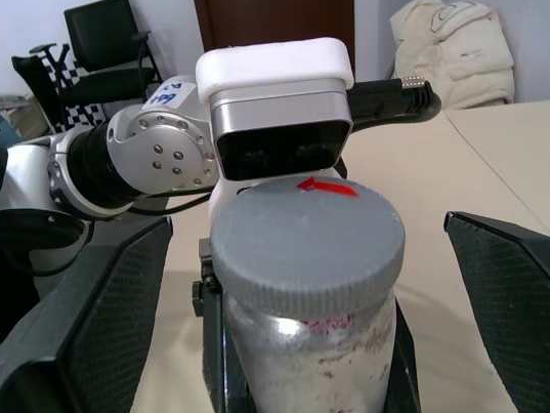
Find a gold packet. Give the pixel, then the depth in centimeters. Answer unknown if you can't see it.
unknown
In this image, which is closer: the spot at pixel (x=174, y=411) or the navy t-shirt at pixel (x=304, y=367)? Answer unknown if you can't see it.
unknown
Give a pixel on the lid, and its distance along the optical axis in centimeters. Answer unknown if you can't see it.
(x=308, y=231), 8 centimetres
